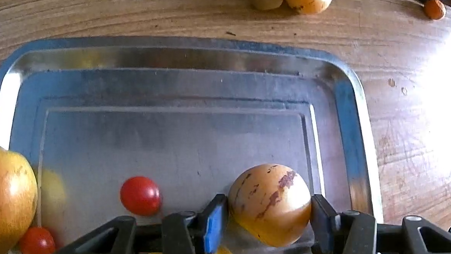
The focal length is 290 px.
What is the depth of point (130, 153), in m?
0.18
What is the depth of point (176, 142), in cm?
18.9
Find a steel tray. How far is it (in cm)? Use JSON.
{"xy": [344, 112], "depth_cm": 23.2}
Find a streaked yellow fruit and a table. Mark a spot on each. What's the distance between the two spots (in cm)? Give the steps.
Streaked yellow fruit: at (269, 204), depth ≈ 13.3 cm
Table: at (419, 81), depth ≈ 28.2 cm
Offset across the image ≈ 19.0 cm
Depth offset = 28.2 - 13.3 = 14.9 cm
Total distance = √(offset across the image² + depth offset²) = √(19.0² + 14.9²) = 24.1 cm
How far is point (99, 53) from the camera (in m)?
0.18
